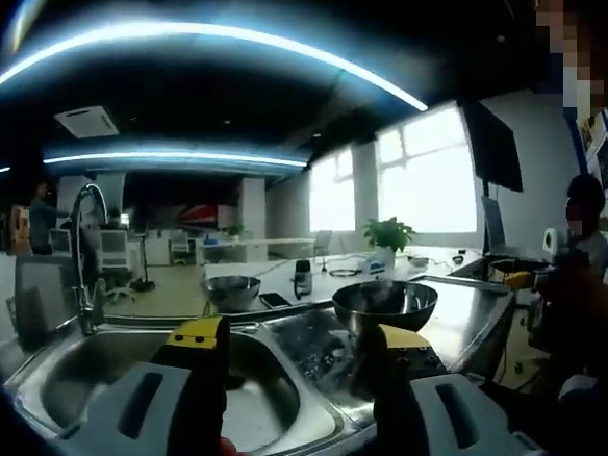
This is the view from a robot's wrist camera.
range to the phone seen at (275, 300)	30 in
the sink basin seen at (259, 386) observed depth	15 in
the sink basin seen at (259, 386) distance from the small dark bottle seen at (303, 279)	20 in
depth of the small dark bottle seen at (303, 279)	34 in
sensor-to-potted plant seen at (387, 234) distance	58 in
